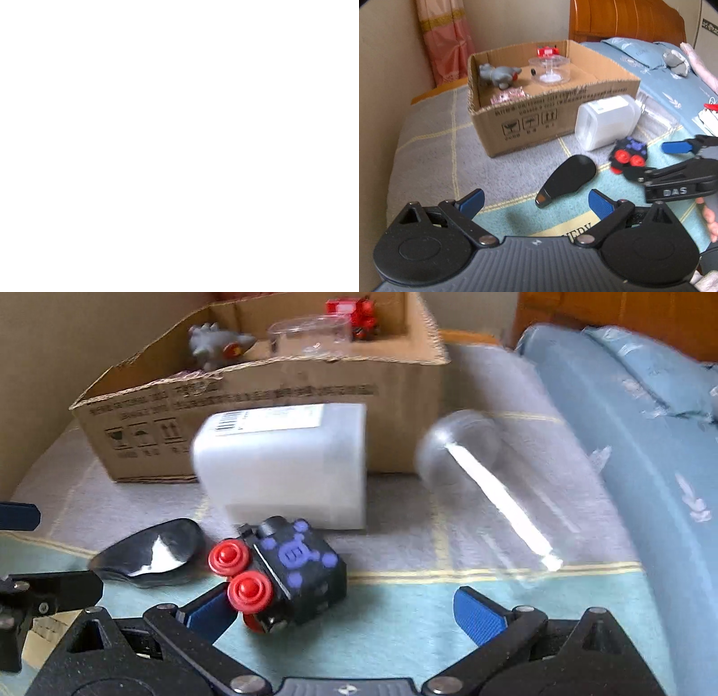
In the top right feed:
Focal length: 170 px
[request] Looking at this photo, what's the depth of the cardboard box at (x=560, y=112) in millimetres? Number only.
[reply] 202
[request] I want to know how far the black oval case at (x=568, y=177) is from the camera. (Unit: millimetres) Number only.
[reply] 187
[request] At what distance from the camera does the grey toy at (x=498, y=75) appear in millimetres? Number only.
[reply] 262
[request] depth from camera for the wooden headboard at (x=623, y=20)
(Unit: millimetres) Number only.
[reply] 862
[request] Looking at this photo, what's the depth of point (x=528, y=178) in millimetres? Number only.
[reply] 201
